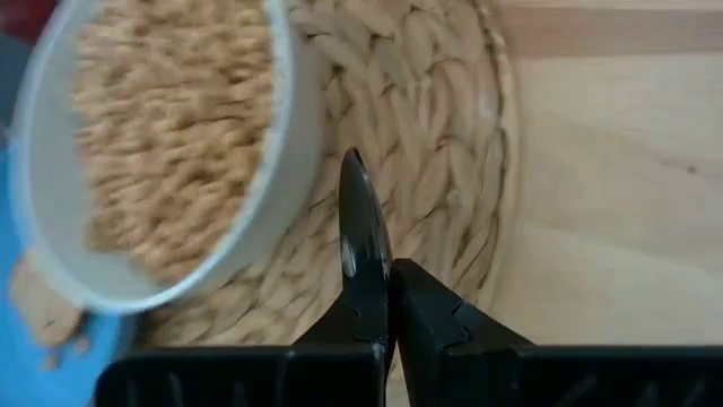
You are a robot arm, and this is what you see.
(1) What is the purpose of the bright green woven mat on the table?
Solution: The woven mat is not bright green; it is a natural tan colour.
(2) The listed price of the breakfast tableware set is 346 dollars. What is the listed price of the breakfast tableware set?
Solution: The listed price of the breakfast tableware set is 346 dollars.
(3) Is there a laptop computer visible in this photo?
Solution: No, there is no laptop computer in view.
(4) For this image, is the camera closer to the spot at (210, 341) or not, when compared with the dark spoon @ (360, 226)? Format: JSON
Solution: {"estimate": false}
(5) Looking at this photo, what's the depth of the spot at (552, 124) in cm? Format: JSON
Solution: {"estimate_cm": 15.6}
(6) How much distance separates the camera from the spot at (287, 245) in cm? Format: JSON
Solution: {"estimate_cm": 19.9}
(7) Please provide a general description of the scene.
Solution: A pale bowl filled with light brown, ring-shaped pieces resembling cereal rests on a round woven mat, which lies on a light wooden surface. A black gripper extends into view from the bottom, with a dark, glossy, pointed object at its centre. Part of a bright blue item is visible at the left edge.
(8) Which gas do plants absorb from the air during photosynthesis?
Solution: Carbon dioxide
